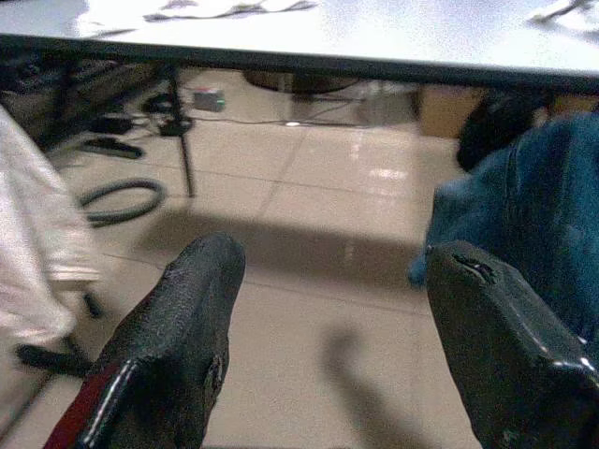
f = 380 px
**If I'm looking through this camera, how far away is point (219, 52)? A rough figure will do.**
47 centimetres

**Tell me which of point (336, 343) and point (540, 25) sits nearer to the lens.**
point (540, 25)

**Is point (7, 230) more in the foreground than point (236, 270)? Return a boolean.**
false

**Depth of point (202, 412) from the viewer? A rough figure will do.**
7 centimetres

**Distance, point (202, 412) to point (219, 52)? A rough figure will do.**
48 centimetres

